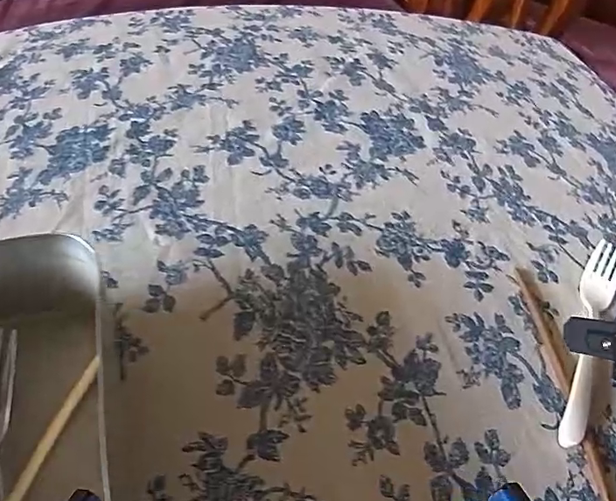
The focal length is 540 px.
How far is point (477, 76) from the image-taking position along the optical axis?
514mm

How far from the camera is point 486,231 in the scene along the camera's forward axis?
13.25 inches

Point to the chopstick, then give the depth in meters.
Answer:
(554,358), 0.270 meters

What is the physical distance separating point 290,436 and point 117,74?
1.182 feet

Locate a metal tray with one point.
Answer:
(88,314)

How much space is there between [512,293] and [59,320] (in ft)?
0.82

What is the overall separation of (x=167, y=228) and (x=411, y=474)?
18.9 centimetres

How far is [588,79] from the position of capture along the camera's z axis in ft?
1.93

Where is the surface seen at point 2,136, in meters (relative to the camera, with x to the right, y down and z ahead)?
(-0.234, -0.098, 0.366)

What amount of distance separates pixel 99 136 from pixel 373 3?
74.6 cm

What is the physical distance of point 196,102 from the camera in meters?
0.41

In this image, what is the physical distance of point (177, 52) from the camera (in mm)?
474

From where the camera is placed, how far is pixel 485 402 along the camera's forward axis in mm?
245

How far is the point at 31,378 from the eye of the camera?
223mm

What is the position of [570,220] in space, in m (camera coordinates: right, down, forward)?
(0.192, -0.028, 0.363)

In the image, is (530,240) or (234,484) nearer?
(234,484)

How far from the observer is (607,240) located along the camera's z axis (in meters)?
0.35

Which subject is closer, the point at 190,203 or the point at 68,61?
the point at 190,203

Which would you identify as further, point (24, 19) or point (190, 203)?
point (24, 19)
